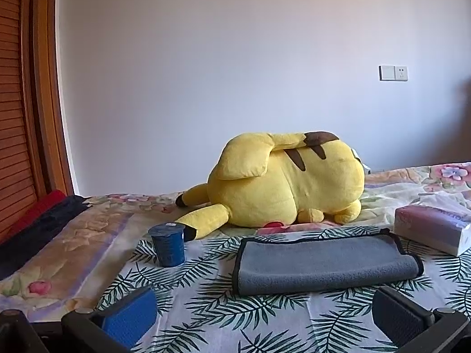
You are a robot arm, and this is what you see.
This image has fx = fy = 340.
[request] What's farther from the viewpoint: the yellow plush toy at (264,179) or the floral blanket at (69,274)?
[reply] the yellow plush toy
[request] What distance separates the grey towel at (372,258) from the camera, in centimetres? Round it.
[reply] 55 cm
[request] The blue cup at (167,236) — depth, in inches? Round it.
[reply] 23 in
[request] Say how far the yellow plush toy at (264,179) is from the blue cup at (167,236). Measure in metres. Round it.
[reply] 0.29 m
